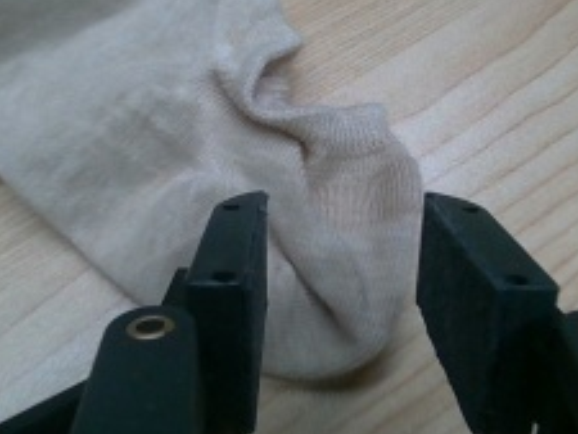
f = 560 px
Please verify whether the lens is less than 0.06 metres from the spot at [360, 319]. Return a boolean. false
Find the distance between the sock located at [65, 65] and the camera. I'd estimate 13.4 centimetres.
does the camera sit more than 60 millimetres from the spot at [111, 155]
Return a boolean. true
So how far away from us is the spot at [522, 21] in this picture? 17.0 centimetres.
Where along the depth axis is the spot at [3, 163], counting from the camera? About 12.8 centimetres.
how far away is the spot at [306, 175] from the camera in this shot Close to 11.8 centimetres.
